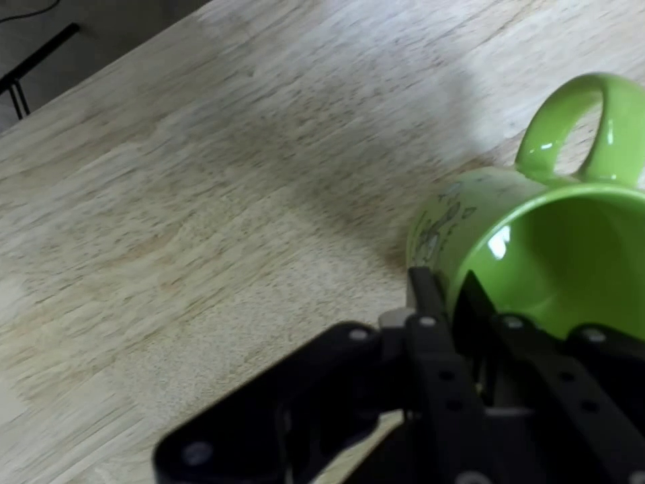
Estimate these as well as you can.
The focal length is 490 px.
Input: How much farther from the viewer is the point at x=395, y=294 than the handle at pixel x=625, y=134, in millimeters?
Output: 127mm
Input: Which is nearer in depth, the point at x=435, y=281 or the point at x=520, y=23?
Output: The point at x=435, y=281
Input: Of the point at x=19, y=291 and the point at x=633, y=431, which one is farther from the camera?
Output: The point at x=19, y=291
